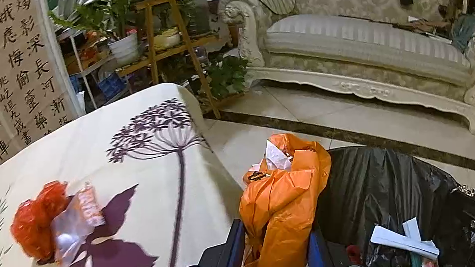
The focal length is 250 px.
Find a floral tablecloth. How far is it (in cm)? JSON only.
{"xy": [143, 201], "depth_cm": 18.4}
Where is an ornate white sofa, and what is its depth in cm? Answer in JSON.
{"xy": [367, 41], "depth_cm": 114.6}
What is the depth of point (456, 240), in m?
0.238
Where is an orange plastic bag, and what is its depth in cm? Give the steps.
Pixel: (285, 201)
Edges: (240, 200), (313, 220)
Size in the image = √((313 − 240)² + (220 − 200)²) = 76 px
Real size ≈ 3.5 cm
Distance from the camera = focal length × real size / size in the image = 250 × 3.5 / 76 = 11.5 cm
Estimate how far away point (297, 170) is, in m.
0.119
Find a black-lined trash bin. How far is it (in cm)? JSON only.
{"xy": [375, 173], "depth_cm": 32.8}
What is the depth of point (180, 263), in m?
0.144
